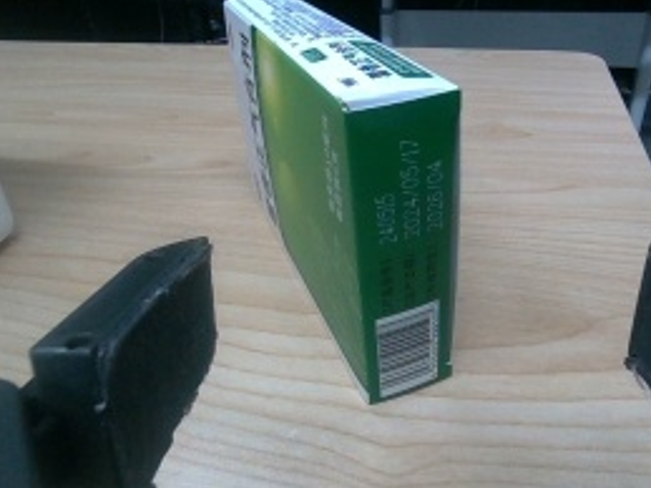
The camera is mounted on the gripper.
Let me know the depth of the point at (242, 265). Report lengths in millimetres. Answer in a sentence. The depth is 227 mm.
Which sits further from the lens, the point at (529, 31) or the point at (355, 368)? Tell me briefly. Farther: the point at (529, 31)
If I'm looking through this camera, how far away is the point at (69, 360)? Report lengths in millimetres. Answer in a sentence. The point at (69, 360) sits about 65 mm away.
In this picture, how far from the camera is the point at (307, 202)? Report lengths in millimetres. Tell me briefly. Close to 165 mm.
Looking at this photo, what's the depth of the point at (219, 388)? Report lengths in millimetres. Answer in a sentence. The depth is 174 mm.
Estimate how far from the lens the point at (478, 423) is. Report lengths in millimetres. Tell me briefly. Looks like 153 mm.
